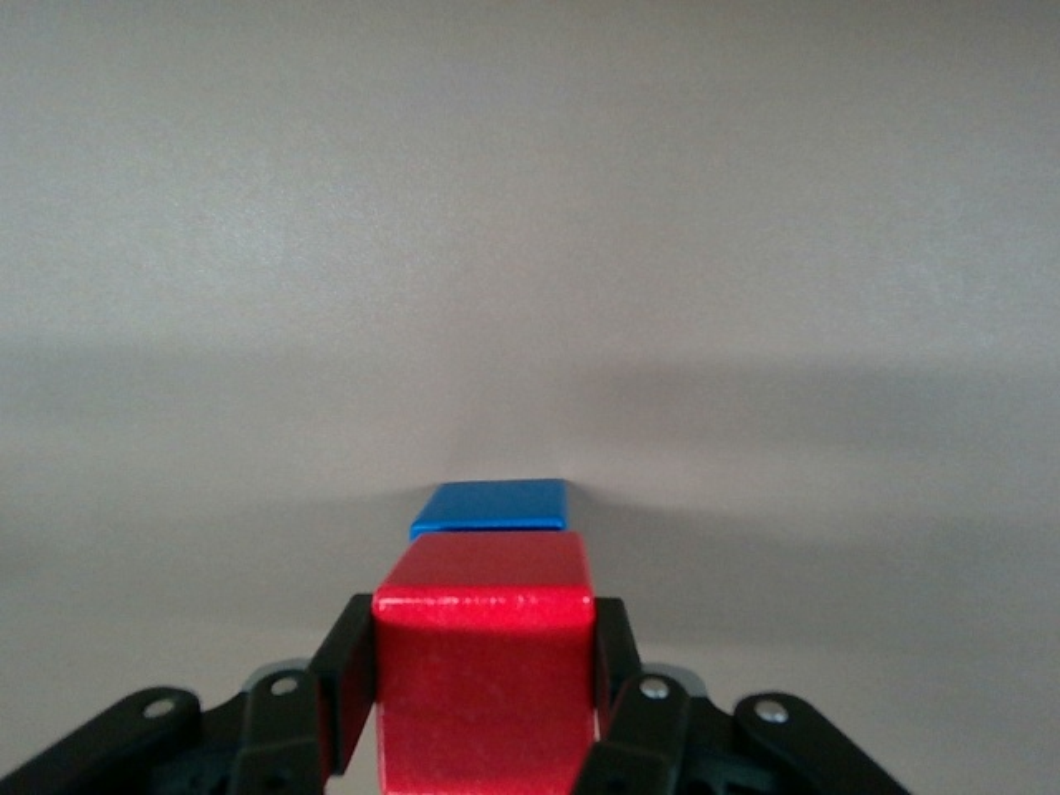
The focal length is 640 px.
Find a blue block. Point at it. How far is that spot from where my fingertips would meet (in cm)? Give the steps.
Where the fingertips would meet: pixel (492, 633), depth ~ 16.4 cm
Blue block: pixel (466, 505), depth ~ 21.5 cm
Ahead = object depth - fingertip depth = 21.5 - 16.4 = 5.1 cm
Right of the fingertips ~ -1.2 cm
Down from the fingertips ~ -2.4 cm
Total distance = sqrt(ahead**2 + right**2 + down**2) = sqrt(5.1**2 + (-1.2)**2 + (-2.4)**2) = 5.8 cm
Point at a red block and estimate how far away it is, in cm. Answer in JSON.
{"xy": [484, 613], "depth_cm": 14.1}
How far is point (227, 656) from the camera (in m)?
0.258
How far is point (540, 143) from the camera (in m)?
0.227
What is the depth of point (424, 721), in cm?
14.2
